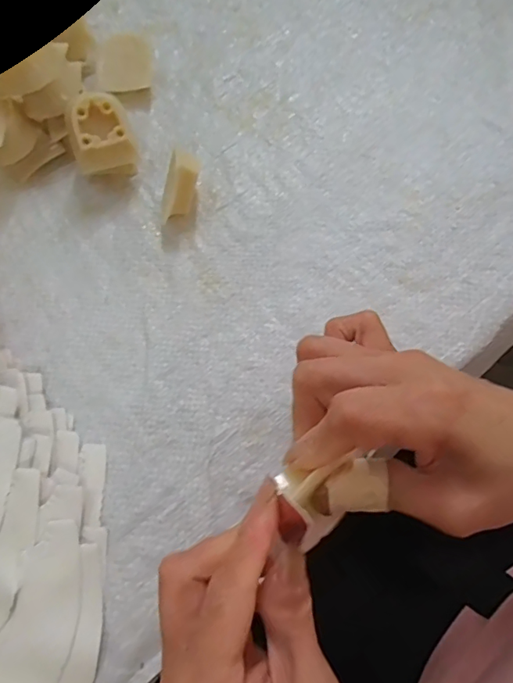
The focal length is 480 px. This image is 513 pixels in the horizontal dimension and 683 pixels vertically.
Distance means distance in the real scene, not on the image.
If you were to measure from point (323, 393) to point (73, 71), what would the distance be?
0.278 metres

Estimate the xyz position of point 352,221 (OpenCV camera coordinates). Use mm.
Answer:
(63, -78, 317)

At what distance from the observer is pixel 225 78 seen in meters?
0.358

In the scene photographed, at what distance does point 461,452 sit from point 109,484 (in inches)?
7.31

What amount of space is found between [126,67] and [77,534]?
0.313 metres

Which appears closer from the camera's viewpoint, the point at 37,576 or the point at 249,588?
the point at 249,588

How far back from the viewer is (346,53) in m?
0.361

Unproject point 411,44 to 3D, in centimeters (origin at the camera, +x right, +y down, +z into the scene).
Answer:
(11.5, -22.0, 35.9)

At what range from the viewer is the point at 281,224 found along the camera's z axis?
12.49 inches

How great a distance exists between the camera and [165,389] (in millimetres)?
285

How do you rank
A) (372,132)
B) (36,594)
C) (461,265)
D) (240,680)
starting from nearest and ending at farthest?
1. (240,680)
2. (36,594)
3. (461,265)
4. (372,132)

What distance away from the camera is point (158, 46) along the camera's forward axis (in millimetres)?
371

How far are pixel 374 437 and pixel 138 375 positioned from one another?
6.48 inches

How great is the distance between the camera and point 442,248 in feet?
1.008

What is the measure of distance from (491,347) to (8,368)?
30.9 centimetres

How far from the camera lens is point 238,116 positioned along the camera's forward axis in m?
0.347

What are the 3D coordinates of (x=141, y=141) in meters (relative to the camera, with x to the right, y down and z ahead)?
(-0.081, -0.142, 0.342)

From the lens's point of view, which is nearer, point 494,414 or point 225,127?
point 494,414

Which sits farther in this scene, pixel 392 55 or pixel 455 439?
pixel 392 55

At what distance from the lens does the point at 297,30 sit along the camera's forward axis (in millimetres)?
368

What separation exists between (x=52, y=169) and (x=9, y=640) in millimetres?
284

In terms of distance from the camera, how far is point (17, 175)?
1.098 feet

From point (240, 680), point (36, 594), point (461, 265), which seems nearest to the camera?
point (240, 680)
